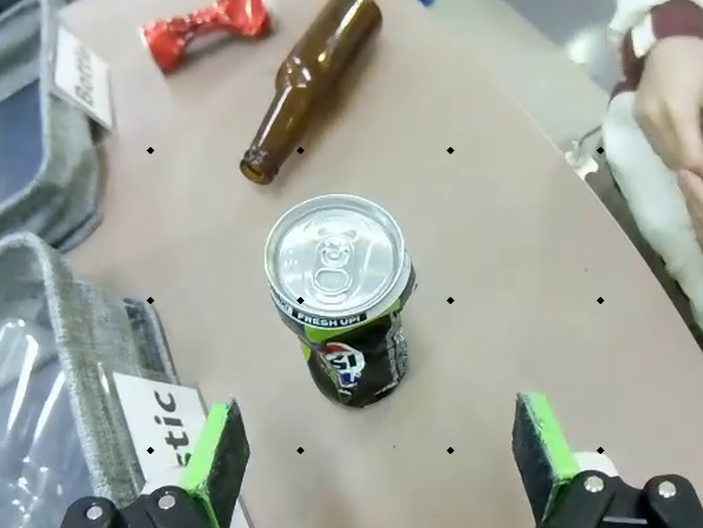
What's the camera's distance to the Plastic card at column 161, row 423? 0.240 meters
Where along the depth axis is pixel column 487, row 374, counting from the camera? 0.289 meters
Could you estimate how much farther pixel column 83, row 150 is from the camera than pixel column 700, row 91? 0.094 meters
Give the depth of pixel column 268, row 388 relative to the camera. 0.295 meters
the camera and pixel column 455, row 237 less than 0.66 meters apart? Yes
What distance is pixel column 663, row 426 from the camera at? 0.262 meters
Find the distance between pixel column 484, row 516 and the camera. 0.251 meters
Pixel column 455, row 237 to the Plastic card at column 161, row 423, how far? 0.217 meters
